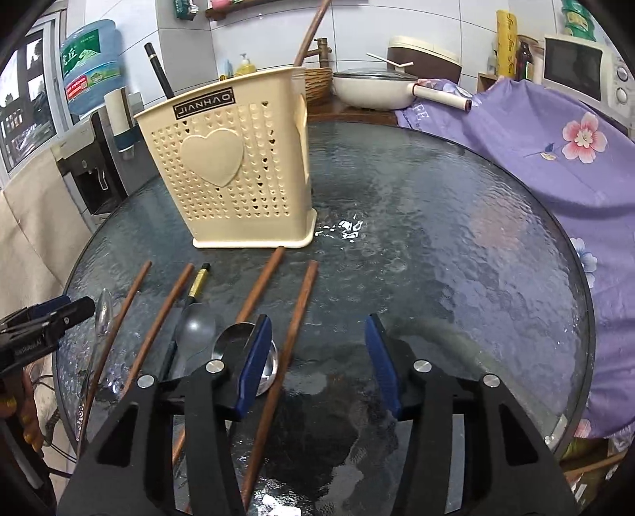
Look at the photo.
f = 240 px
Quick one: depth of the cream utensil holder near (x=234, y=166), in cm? Looks like 17.5 cm.
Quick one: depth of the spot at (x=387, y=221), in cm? Looks like 25.3 cm.
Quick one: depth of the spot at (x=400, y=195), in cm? Looks like 29.0 cm.
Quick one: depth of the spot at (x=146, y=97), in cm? Looks like 64.9 cm.
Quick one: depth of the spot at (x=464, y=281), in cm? Looks like 18.7 cm.
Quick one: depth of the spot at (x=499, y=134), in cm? Looks like 46.7 cm.
